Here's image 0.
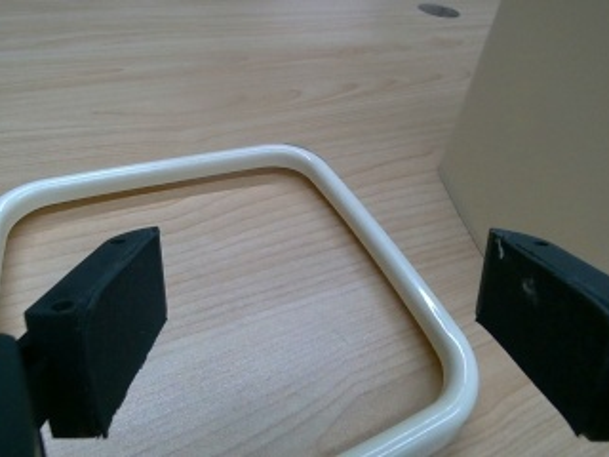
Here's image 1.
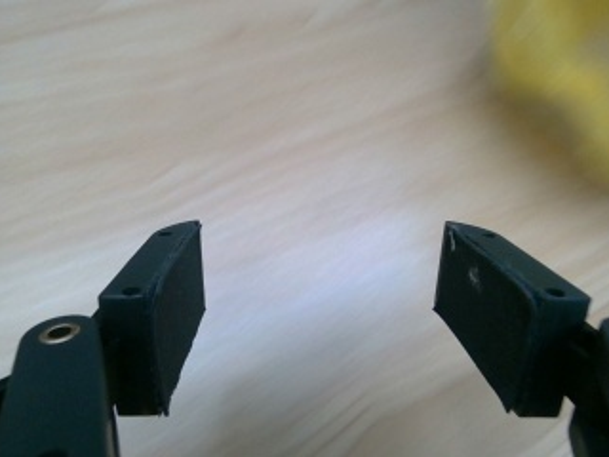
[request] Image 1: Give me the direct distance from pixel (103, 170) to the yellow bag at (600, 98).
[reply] 21.6 centimeters.
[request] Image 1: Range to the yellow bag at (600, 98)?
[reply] 18.6 centimeters.
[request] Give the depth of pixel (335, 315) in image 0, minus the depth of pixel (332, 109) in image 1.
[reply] -3.0 centimeters.
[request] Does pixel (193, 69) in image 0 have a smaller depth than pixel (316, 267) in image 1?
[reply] Nope.
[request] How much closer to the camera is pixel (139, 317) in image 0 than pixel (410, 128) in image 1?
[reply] 10.9 centimeters.
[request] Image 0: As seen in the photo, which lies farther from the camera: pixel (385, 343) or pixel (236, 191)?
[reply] Pixel (236, 191).
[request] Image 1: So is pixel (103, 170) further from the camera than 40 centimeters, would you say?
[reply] Nope.
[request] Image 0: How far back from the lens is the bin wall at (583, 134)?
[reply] 15.7 centimeters.
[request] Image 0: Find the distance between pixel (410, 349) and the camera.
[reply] 16.2 centimeters.
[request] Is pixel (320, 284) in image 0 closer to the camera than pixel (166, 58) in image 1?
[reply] Yep.
